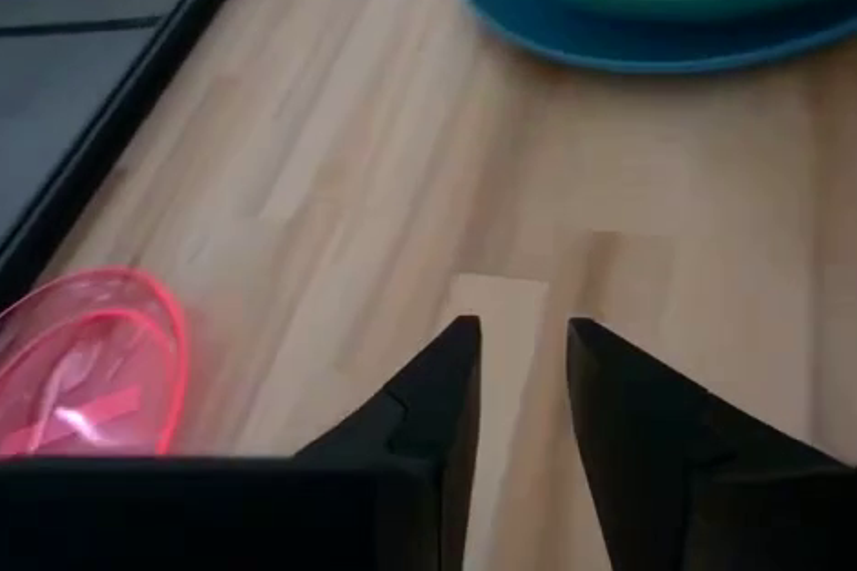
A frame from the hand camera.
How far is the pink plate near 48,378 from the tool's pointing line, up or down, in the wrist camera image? 0.103m down.
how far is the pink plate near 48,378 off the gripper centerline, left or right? 0.223m to the left.
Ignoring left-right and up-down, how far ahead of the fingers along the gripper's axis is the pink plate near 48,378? ~0.151m.
